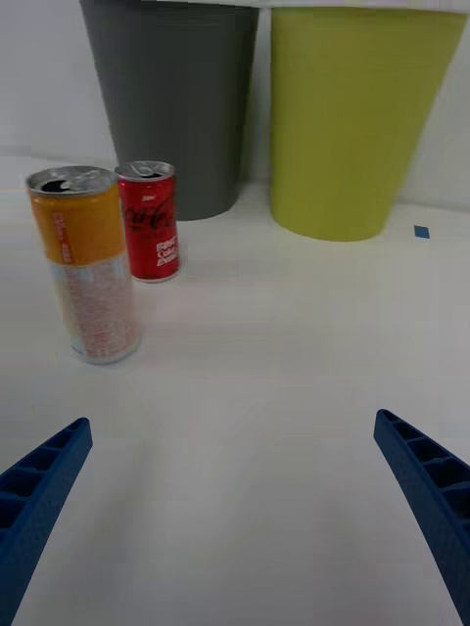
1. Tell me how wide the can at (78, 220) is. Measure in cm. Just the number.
4.7
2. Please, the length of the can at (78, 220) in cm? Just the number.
13.9
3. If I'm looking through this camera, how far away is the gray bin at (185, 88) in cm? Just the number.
40.6
